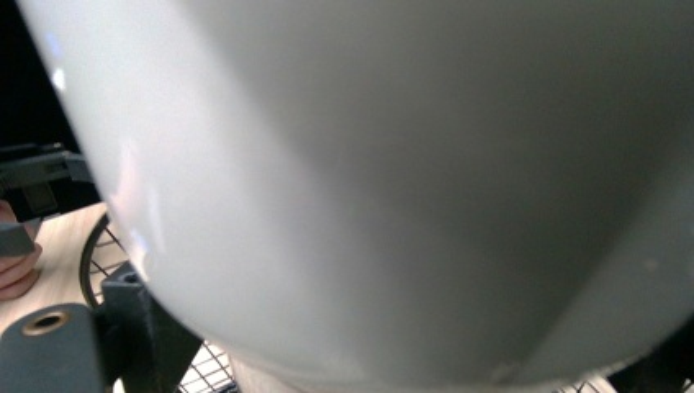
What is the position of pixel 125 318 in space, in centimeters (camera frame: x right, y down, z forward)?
(-4.1, 2.3, 6.5)

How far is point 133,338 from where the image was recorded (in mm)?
66

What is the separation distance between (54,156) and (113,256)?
0.105 m

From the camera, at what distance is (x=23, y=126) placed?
1.036 ft

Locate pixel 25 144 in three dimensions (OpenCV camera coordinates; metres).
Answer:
(-0.284, -0.045, 0.313)

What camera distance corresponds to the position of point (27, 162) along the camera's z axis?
29.3 cm

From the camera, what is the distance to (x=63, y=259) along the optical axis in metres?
0.353

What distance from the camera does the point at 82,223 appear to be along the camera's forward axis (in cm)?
39.5

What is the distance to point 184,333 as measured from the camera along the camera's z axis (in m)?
0.074

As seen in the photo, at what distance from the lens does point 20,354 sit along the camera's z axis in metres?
0.053

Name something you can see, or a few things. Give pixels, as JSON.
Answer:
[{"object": "tumbler wall", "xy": [393, 179]}]

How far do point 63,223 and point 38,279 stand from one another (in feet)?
0.275

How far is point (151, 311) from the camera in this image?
6.5 cm
